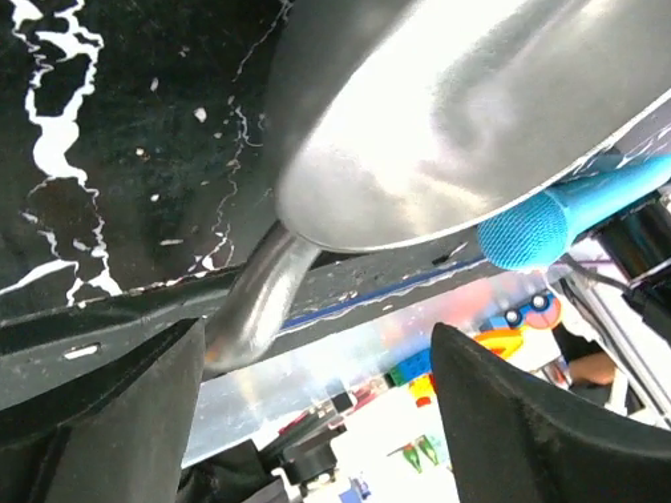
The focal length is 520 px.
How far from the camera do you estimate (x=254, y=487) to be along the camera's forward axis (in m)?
0.959

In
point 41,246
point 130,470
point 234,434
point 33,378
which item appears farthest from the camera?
point 234,434

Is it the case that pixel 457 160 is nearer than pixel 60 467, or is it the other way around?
pixel 60 467

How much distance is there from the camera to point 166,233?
155mm

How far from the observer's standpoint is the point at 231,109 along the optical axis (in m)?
0.122

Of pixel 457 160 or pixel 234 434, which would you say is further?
pixel 234 434

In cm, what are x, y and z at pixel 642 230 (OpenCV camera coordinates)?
(26.9, -1.8, 46.0)

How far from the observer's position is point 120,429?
0.084 metres

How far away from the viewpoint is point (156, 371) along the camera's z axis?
10.2 centimetres

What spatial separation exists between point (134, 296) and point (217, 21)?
0.132 m

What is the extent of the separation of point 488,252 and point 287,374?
0.207 metres

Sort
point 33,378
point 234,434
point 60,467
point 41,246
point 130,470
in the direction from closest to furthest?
point 60,467 → point 130,470 → point 41,246 → point 33,378 → point 234,434

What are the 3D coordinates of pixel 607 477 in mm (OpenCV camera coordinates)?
(30, 25, 57)

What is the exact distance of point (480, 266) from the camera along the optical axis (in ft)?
1.386

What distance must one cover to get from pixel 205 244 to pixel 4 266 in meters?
0.060

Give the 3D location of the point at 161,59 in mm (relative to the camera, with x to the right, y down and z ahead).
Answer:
(-33, -37, 100)

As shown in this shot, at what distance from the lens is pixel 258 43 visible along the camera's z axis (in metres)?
0.109

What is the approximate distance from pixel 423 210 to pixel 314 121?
52 mm

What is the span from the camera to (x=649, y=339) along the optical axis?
734 mm

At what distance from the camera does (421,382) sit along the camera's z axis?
833mm

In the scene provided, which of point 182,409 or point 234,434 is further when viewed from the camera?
point 234,434

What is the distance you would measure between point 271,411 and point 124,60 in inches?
21.60

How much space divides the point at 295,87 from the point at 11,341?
0.508ft
